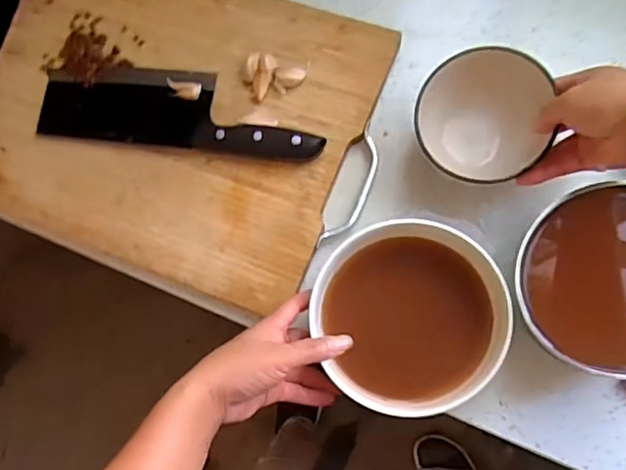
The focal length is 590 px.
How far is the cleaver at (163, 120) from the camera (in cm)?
57.0
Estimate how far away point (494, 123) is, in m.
0.486
